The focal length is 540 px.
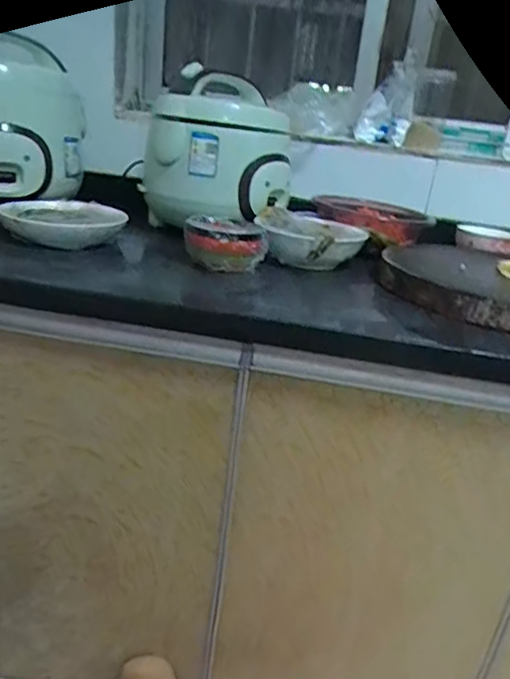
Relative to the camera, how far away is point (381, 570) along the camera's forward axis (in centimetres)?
76.3

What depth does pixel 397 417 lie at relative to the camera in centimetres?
66.3

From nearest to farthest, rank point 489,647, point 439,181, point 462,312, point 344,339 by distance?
point 344,339 < point 462,312 < point 489,647 < point 439,181

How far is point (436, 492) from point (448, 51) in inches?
38.04

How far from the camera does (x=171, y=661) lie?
87.8 cm

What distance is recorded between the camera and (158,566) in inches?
32.58

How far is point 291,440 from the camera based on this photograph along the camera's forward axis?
70.7 centimetres

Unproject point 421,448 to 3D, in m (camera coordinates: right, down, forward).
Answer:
(0.207, 0.135, 0.673)

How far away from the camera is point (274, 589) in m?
0.789

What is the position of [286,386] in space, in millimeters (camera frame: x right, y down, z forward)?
(39, 59, 676)

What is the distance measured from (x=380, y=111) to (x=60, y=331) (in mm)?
718

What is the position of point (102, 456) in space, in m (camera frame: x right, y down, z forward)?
(-0.223, 0.171, 0.792)

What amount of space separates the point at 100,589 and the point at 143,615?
0.082 metres

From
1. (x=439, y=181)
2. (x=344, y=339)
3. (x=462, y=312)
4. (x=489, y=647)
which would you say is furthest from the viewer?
(x=439, y=181)

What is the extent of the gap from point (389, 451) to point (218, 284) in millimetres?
318

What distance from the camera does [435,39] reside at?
1123mm

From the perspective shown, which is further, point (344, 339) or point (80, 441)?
point (80, 441)

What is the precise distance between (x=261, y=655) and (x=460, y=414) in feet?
1.611

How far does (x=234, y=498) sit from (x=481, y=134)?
897mm

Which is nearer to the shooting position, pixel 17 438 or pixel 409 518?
pixel 409 518

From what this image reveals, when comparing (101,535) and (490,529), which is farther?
(101,535)

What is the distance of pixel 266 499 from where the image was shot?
28.98 inches

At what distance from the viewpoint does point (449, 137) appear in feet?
3.617
